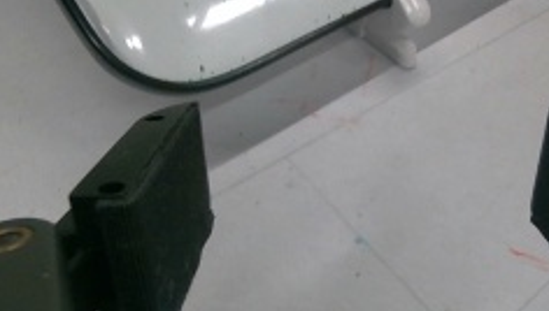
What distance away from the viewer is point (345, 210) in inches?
6.77

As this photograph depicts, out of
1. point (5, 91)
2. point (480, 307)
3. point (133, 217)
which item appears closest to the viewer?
point (133, 217)

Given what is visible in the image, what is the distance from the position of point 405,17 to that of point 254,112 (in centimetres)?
6.9

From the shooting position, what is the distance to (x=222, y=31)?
0.171 m

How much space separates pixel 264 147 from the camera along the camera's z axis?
190 mm

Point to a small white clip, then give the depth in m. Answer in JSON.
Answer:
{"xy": [408, 3], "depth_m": 0.193}

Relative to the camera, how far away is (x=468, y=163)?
0.602 ft

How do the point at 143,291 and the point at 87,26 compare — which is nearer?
the point at 143,291

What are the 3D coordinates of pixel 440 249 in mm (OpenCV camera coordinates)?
(56, 31, 161)

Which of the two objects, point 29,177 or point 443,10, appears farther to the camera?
point 443,10

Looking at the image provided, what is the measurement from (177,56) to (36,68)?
0.086 meters

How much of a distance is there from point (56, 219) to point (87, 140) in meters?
0.034

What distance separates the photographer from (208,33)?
0.554 ft

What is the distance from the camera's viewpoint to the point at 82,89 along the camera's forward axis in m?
0.212

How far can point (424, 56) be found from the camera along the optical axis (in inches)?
8.72

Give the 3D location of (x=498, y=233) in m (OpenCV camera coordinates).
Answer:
(0.077, 0.027, 0.164)

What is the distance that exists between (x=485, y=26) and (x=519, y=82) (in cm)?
3.9

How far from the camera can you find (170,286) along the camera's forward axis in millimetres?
88
